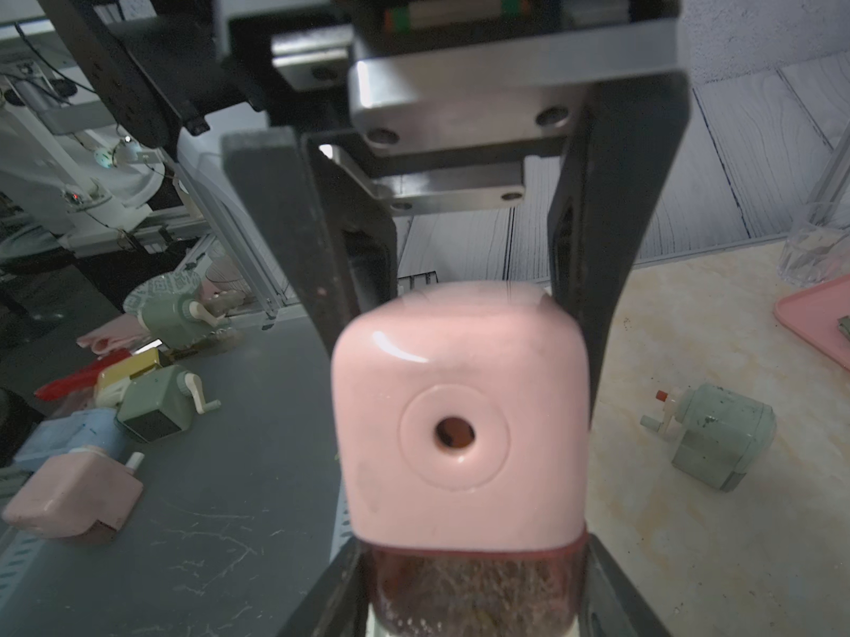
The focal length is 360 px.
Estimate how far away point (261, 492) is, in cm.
41.1
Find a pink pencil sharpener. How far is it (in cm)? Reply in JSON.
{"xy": [459, 370], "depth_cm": 7.0}
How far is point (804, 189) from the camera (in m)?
0.617
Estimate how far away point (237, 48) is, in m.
0.063
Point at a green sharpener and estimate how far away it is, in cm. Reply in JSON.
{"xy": [162, 401], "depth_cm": 46.0}
